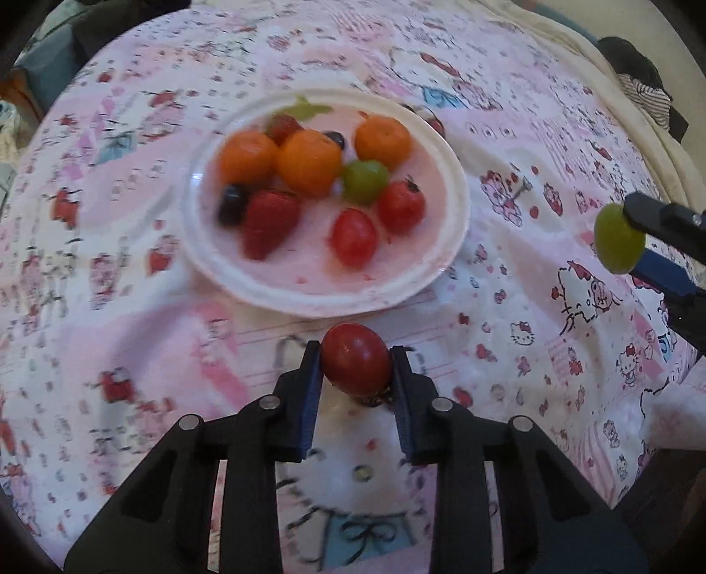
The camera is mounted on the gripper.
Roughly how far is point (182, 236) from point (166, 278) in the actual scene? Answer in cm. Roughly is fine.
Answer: 3
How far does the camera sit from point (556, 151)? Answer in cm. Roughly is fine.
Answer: 21
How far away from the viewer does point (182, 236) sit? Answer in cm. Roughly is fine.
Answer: 13
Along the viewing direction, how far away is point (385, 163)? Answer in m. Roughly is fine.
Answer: 0.18
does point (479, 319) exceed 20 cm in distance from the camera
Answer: No.
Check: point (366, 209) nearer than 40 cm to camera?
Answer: Yes.
